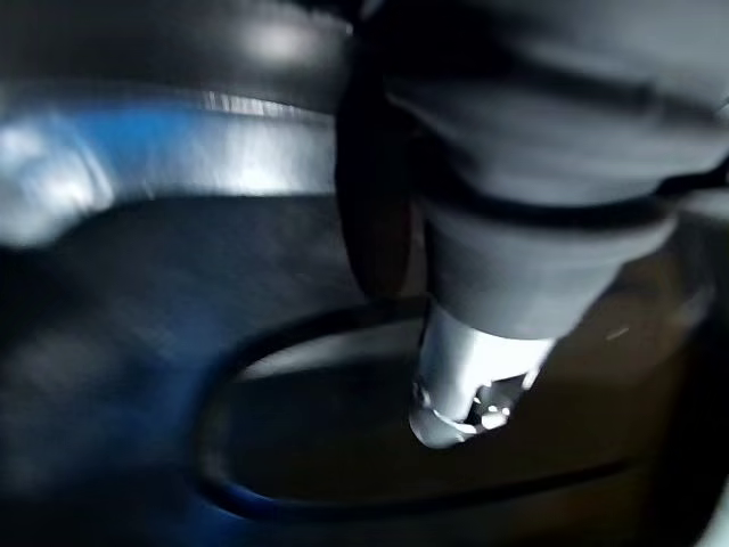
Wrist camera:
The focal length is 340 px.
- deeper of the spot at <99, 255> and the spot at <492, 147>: the spot at <99, 255>
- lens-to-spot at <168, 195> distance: 9.5 centimeters
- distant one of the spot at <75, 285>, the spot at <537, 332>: the spot at <75, 285>
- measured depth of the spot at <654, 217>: 5.3 centimeters
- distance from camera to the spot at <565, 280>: 6.2 centimeters
